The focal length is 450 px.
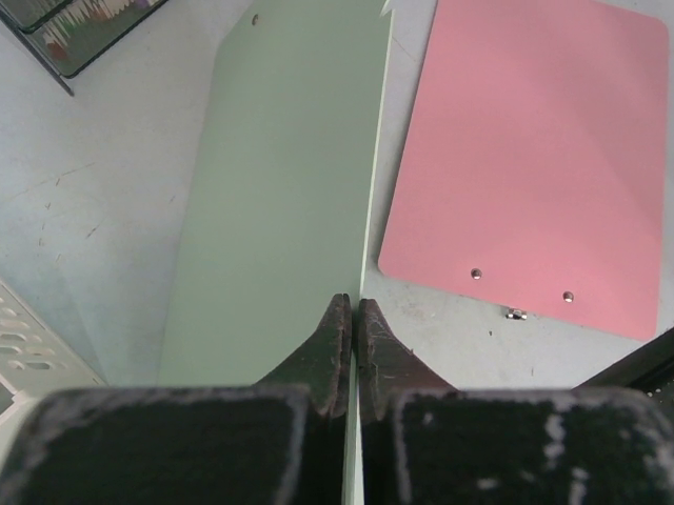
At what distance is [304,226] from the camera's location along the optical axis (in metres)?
0.199

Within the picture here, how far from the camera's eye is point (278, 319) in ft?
0.651

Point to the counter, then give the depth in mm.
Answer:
[41,179], 343 mm

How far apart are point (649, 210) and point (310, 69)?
300 mm

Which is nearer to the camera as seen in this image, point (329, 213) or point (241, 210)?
point (329, 213)

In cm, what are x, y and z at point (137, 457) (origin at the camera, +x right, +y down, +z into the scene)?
(-1.4, 1.4, 3.2)

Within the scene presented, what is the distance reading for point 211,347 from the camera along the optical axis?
0.254 m

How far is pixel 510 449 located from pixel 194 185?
1.110 feet

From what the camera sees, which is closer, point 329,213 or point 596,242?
point 329,213

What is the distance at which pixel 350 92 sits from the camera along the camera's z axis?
0.196m

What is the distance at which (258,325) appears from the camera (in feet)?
0.702

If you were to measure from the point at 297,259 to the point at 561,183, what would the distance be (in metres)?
0.261

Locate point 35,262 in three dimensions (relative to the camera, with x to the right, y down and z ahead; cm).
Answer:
(-21.1, 0.7, 32.8)

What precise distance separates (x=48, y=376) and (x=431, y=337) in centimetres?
23.9

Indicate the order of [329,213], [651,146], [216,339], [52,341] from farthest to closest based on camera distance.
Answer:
[651,146], [52,341], [216,339], [329,213]

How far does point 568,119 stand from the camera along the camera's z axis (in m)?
0.372

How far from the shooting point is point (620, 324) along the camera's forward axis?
1.071 feet

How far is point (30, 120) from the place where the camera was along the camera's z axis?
1.160ft
